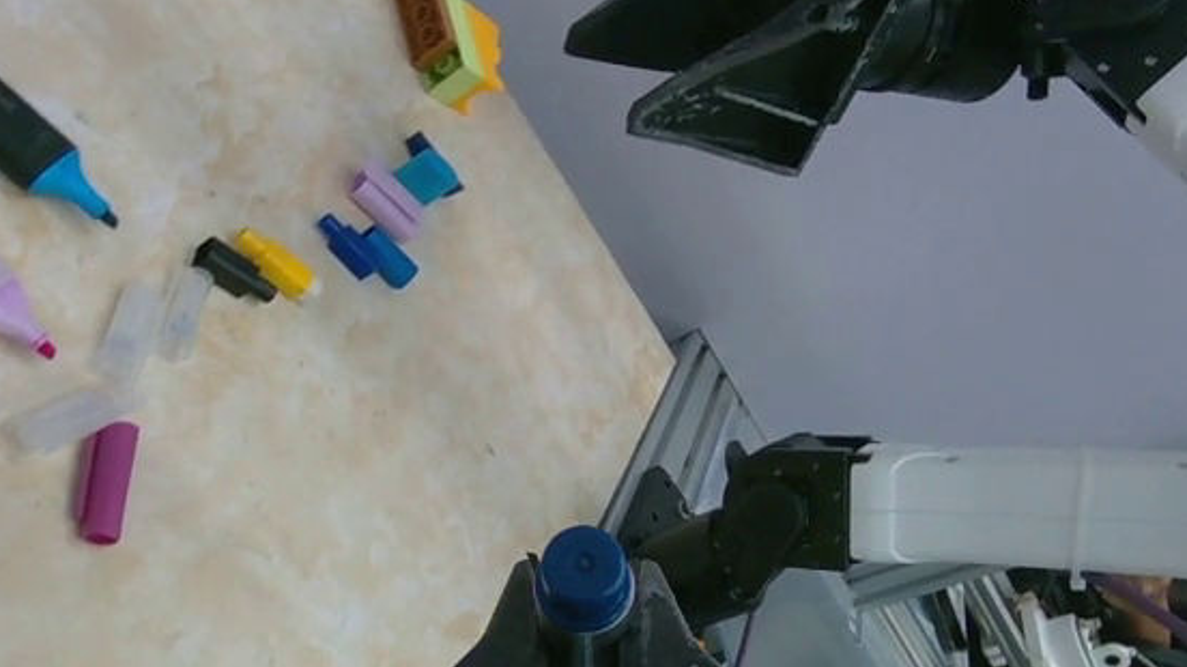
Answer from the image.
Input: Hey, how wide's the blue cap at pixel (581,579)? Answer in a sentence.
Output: The real-world width of the blue cap at pixel (581,579) is close to 1.1 cm.
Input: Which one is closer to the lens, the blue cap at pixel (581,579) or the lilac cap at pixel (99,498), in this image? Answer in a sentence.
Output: Of the lilac cap at pixel (99,498) and the blue cap at pixel (581,579), the one nearer the lens is the blue cap.
